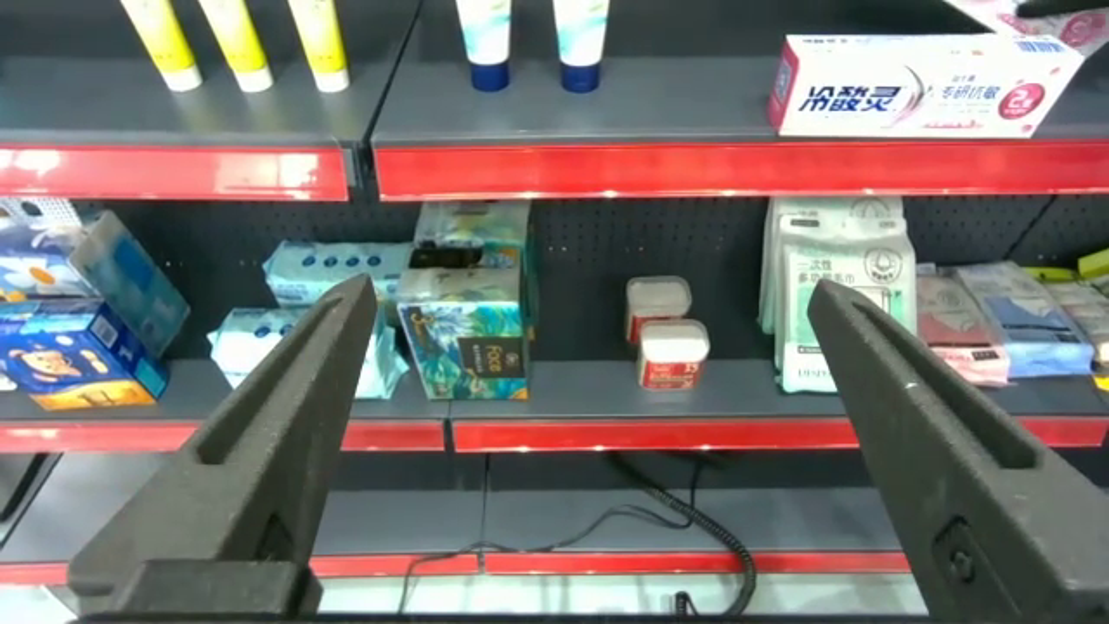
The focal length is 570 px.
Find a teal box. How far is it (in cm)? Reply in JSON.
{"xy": [460, 311], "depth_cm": 60.0}
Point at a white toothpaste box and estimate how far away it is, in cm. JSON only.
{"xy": [933, 85], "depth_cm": 40.1}
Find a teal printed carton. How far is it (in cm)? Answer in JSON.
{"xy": [78, 363], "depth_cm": 66.6}
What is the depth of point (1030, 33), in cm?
44.2
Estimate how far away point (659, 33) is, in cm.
55.6
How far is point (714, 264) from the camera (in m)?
0.847
